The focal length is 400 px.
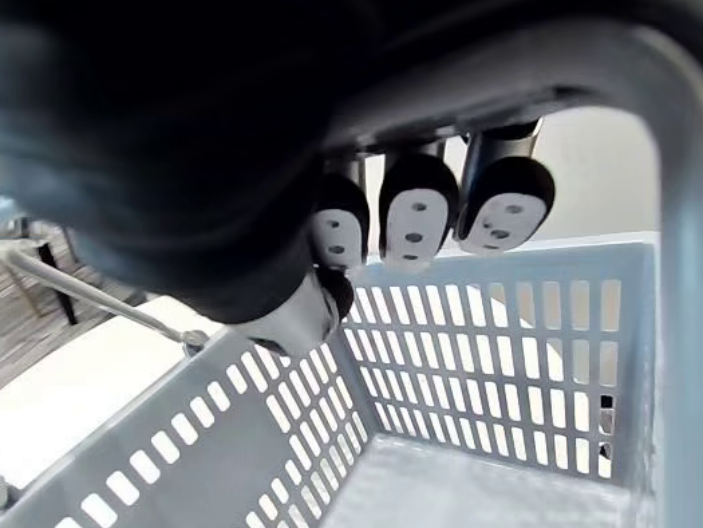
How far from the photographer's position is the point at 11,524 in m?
0.151

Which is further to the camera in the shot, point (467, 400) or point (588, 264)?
point (467, 400)

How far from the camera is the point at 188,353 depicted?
0.762 ft

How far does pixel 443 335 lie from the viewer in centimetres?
27.3

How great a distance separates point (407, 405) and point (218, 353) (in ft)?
0.536

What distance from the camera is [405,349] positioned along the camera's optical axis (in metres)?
0.293

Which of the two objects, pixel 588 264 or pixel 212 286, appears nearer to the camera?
pixel 212 286

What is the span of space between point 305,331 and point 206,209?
1.94 inches

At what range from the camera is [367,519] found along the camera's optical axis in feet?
0.966

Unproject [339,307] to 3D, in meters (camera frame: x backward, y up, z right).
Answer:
(-0.109, -0.012, -0.003)

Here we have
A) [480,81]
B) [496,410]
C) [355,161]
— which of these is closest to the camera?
[480,81]

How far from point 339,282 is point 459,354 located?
0.635ft

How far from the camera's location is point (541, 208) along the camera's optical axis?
0.094 m

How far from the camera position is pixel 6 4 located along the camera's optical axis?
4.2 centimetres

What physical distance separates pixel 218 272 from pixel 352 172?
1.52 inches

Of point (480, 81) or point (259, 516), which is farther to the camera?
point (259, 516)

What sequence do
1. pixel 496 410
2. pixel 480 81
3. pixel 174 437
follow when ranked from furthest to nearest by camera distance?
pixel 496 410 → pixel 174 437 → pixel 480 81

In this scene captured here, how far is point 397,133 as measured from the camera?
73mm

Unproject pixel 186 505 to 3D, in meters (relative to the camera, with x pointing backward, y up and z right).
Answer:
(-0.213, -0.134, -0.091)

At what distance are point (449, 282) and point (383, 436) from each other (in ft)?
0.590

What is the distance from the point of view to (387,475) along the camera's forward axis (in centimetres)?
32.3

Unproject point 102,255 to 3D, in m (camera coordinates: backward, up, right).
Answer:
(-0.069, 0.002, -0.044)

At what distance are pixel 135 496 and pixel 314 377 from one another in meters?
0.141
